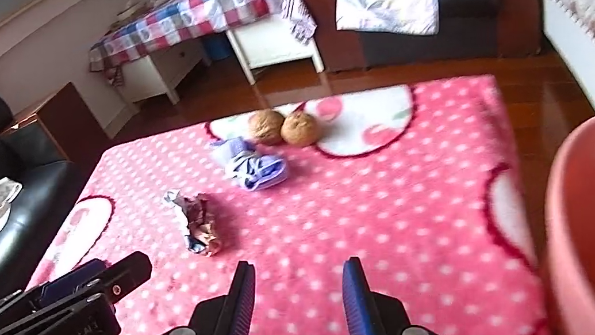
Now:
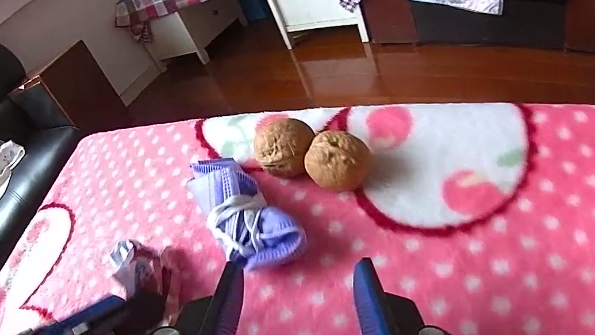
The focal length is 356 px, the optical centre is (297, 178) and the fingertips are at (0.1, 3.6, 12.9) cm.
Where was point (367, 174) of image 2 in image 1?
[318, 135]
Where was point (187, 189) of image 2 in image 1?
[205, 163]
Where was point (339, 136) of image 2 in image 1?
[301, 113]
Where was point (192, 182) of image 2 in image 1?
[211, 154]
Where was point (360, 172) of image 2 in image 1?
[314, 133]
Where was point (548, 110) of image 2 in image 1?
[426, 85]
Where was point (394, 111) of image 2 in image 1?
[332, 100]
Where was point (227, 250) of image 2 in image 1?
[241, 181]
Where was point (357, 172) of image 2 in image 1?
[313, 132]
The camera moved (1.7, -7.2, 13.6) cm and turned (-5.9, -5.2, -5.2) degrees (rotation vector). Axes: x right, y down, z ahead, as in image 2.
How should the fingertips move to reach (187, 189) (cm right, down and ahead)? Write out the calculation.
In image 1: (205, 163)
Lens distortion: small
With the camera's turn undone = (205, 163) rotated by (5.9, 5.2, 5.2) degrees = (241, 120)
Shift in y = 120 - 189 = -69 px
Pixels from centre = 120 - 178 = -58 px
Depth = (focal length * move down - pixels from centre * move ahead) / shift = (356 * (-7.2) - (-58) * 13.6) / (-69) = (-2563.2 - (-788.8)) / (-69) = -1774.4 / (-69) = 25.7 cm
Right of the camera ~ -8.2 cm
Down from the camera ~ 0.8 cm
Offset = (right, down, depth) - fingertips = (-8.2, 0.8, 25.7) - (0.1, 3.6, 12.9) = (-8.3, -2.8, 12.8) cm
Would closing now pinch that exact spot? no
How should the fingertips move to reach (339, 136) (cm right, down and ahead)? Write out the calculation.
In image 1: (301, 113)
Lens distortion: small
With the camera's turn undone = (301, 113) rotated by (5.9, 5.2, 5.2) degrees = (342, 76)
Shift in y = 76 - 136 = -60 px
Pixels from centre = 76 - 178 = -102 px
Depth = (focal length * move down - pixels from centre * move ahead) / shift = (356 * (-7.2) - (-102) * 13.6) / (-60) = (-2563.2 - (-1387.2)) / (-60) = -1176 / (-60) = 19.6 cm
Right of the camera = (x - centre x) * depth / focal length = (339 - 297) * 19.6 / 356 = 2.3 cm
Down from the camera = (y - centre y) * depth / focal length = (136 - 178) * 19.6 / 356 = -2.3 cm
Offset = (right, down, depth) - fingertips = (2.3, -2.3, 19.6) - (0.1, 3.6, 12.9) = (2.2, -5.9, 6.7) cm
Would closing now pinch that exact spot? no
